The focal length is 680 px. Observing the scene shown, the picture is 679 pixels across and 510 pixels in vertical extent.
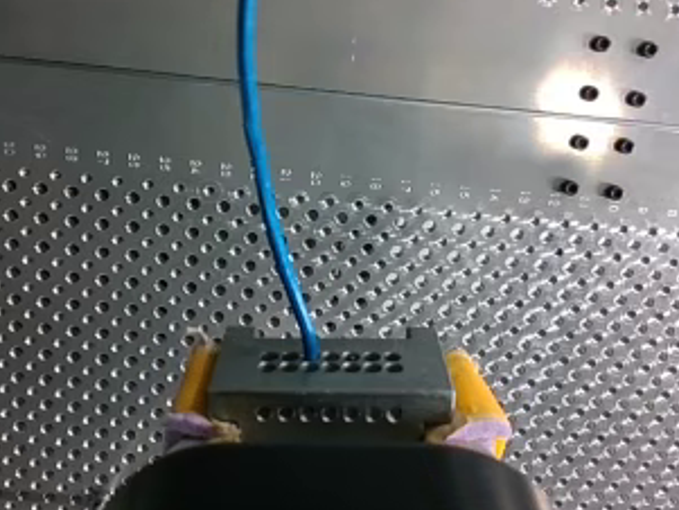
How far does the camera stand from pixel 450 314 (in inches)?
18.89

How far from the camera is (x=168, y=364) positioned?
1.590ft

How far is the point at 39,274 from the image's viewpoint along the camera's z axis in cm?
46.3

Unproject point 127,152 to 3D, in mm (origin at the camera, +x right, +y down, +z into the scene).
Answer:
(-138, -67, 441)

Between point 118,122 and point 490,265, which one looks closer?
point 118,122

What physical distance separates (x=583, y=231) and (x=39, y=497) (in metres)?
0.445

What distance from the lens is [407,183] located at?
45.2 cm

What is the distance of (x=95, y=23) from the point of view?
418 mm

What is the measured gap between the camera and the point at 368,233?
1.512 ft

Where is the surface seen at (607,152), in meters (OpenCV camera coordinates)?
(0.175, -0.067, 0.450)

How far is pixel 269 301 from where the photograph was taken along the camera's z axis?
47.3 cm

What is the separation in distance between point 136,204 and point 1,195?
0.290 feet

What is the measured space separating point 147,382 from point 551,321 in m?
0.292

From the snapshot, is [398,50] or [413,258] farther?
[413,258]

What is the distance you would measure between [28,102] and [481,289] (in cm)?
32.4

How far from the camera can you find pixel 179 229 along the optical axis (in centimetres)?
45.6

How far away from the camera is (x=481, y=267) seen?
470 millimetres

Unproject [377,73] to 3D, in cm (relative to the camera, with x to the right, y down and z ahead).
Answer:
(2.4, -11.4, 43.1)

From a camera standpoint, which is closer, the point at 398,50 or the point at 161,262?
the point at 398,50

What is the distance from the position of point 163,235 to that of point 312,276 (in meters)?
0.105

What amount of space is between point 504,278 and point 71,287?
0.300 meters
